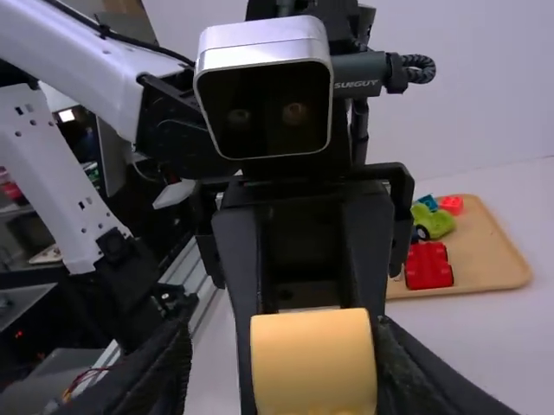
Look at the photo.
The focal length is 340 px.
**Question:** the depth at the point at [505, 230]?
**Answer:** 52.2 centimetres

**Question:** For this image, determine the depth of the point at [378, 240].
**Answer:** 12.5 centimetres

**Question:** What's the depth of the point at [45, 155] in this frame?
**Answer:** 33.2 centimetres

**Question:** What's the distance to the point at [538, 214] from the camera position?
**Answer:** 54.7 centimetres

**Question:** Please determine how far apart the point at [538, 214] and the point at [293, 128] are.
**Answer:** 60.1 centimetres

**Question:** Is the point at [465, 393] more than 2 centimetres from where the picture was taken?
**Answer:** yes

